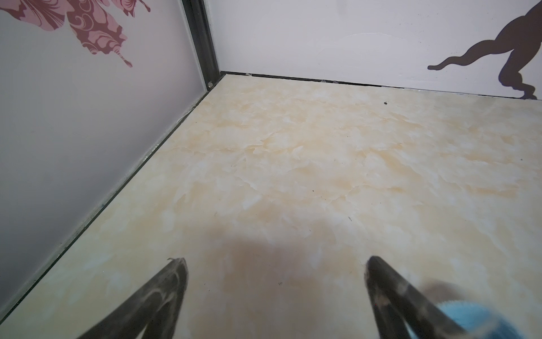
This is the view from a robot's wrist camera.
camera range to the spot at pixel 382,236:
18.0 cm
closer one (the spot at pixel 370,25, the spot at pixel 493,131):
the spot at pixel 493,131
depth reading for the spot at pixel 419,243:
17.5 cm
